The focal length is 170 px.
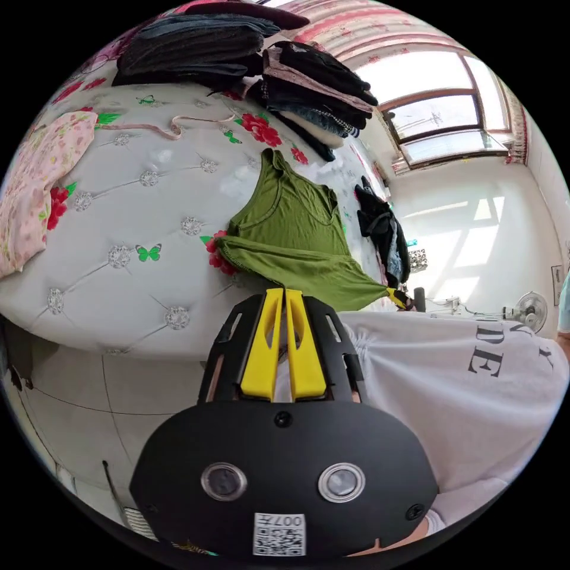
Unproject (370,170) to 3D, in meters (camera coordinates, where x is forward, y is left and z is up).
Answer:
(1.549, -0.993, 1.440)

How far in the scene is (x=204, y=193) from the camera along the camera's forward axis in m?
0.285

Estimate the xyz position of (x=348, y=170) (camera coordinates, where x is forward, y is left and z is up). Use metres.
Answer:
(0.929, -0.421, 0.820)

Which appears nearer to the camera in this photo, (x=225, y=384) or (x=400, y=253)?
(x=225, y=384)

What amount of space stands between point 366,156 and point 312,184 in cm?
195.0

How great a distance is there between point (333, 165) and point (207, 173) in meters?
0.775

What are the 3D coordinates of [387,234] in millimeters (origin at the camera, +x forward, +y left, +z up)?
(1001, -695, 388)

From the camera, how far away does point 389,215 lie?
3.189 feet

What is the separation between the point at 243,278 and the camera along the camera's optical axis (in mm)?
334

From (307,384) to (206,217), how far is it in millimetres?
337

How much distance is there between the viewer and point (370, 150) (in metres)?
1.698

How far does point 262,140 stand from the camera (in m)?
0.406

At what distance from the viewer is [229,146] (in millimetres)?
325

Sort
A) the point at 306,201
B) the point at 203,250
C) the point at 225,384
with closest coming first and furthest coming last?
the point at 225,384 < the point at 203,250 < the point at 306,201

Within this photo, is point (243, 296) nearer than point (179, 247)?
No

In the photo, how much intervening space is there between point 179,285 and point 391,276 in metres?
1.355

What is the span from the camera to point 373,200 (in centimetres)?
91.2

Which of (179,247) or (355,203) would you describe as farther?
(355,203)

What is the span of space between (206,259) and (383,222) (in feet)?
3.524

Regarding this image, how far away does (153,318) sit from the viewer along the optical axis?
0.210 metres

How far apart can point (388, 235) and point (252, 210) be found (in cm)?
103.7

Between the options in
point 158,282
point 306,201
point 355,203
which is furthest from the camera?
point 355,203

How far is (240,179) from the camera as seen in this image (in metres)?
0.348
